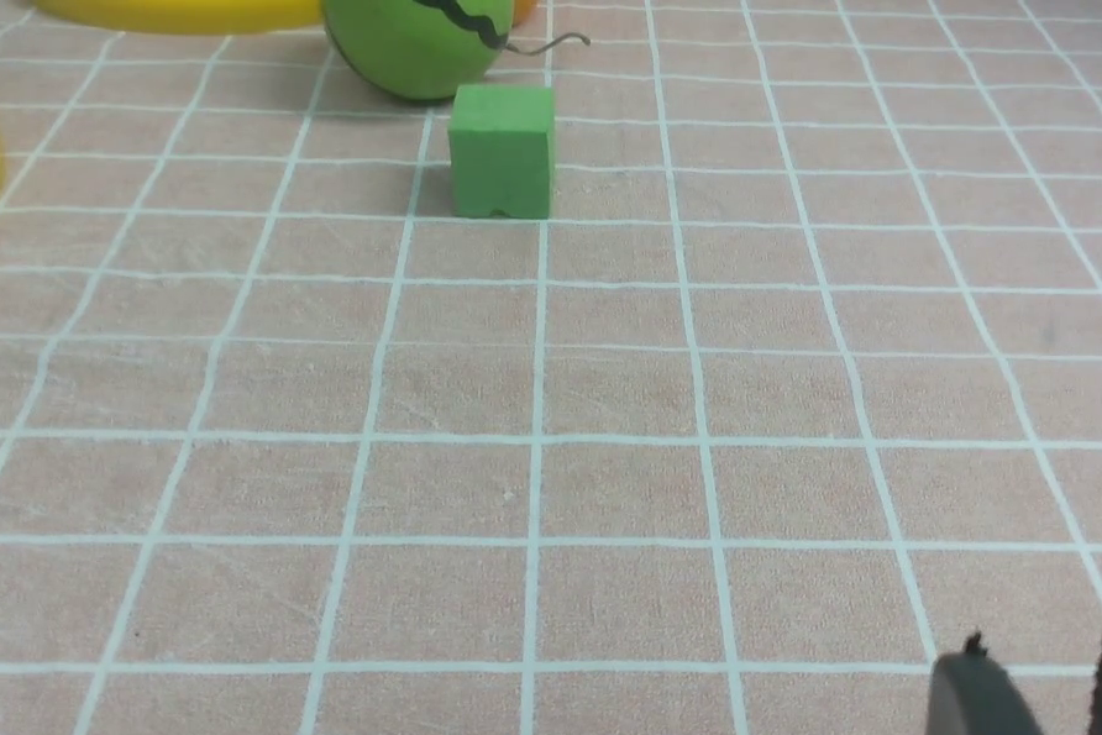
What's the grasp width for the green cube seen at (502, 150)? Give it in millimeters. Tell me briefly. For the green cube seen at (502, 150), the width is 36 mm.
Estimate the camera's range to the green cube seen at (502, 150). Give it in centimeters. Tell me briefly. In camera coordinates, the green cube seen at (502, 150) has a depth of 39.1 cm.
